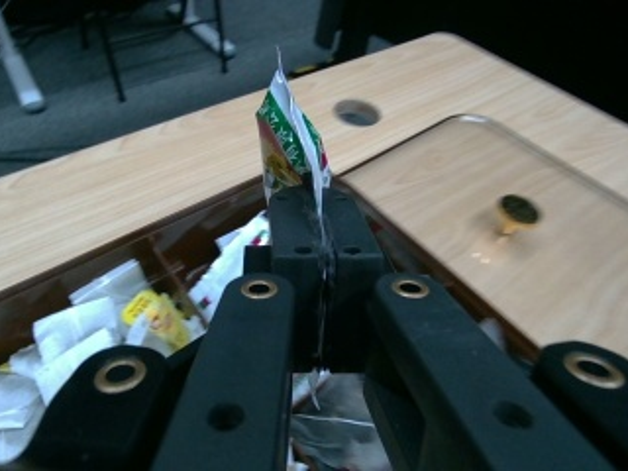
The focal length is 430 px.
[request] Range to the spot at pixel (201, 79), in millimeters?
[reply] 1653 mm
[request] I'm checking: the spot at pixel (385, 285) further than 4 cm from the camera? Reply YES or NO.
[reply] YES
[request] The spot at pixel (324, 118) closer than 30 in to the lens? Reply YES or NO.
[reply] YES
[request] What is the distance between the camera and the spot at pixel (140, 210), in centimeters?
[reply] 32.7 cm
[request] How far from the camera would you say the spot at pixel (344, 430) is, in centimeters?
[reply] 18.8 cm
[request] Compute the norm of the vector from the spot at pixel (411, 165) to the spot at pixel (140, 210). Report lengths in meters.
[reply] 0.243 m
